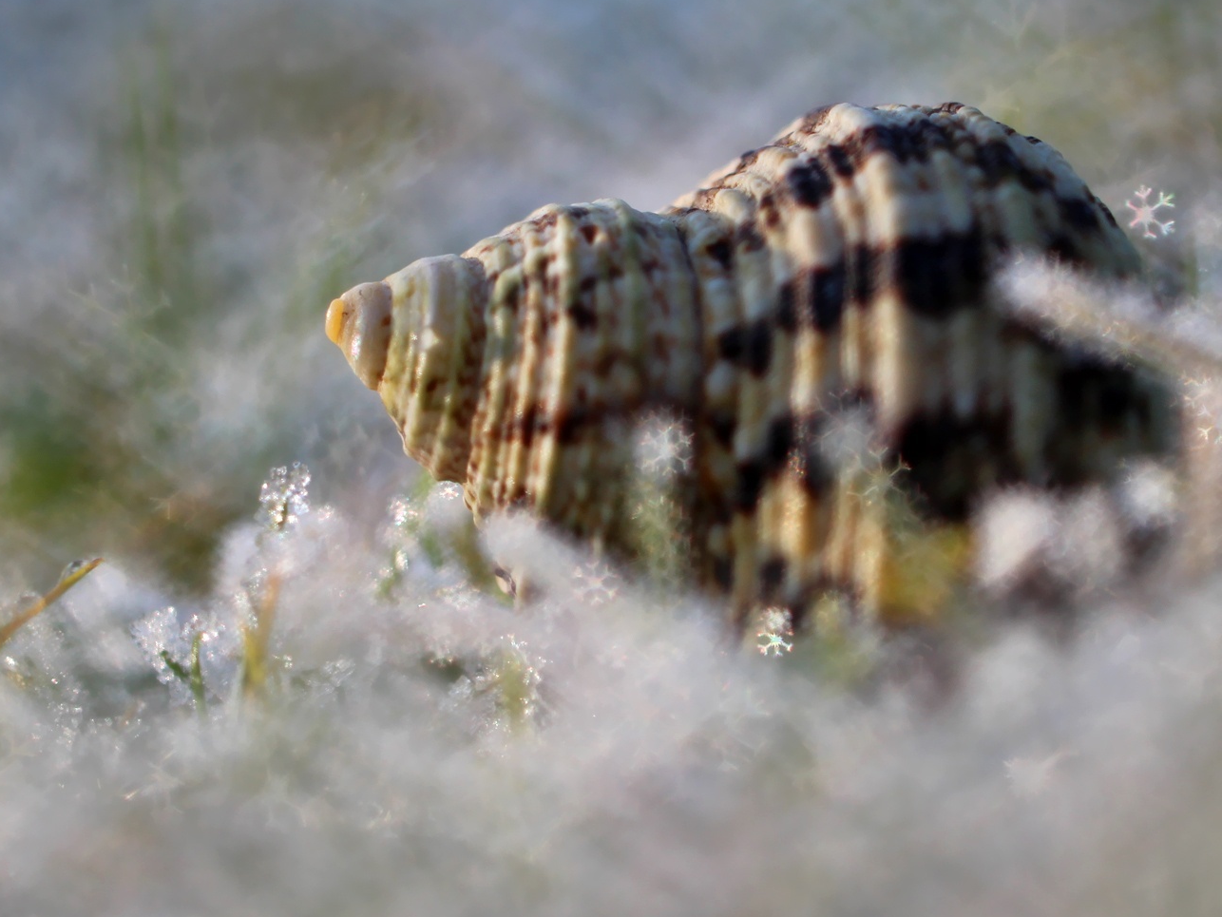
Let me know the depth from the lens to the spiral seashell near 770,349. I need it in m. About 0.079 meters.
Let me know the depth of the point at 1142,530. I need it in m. About 0.070 meters.
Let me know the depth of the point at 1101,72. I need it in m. About 0.112 meters.
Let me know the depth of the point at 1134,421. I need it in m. About 0.074 meters.
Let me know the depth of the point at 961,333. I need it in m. About 0.074 meters.
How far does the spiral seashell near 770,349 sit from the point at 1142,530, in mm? Approximately 21 millimeters.
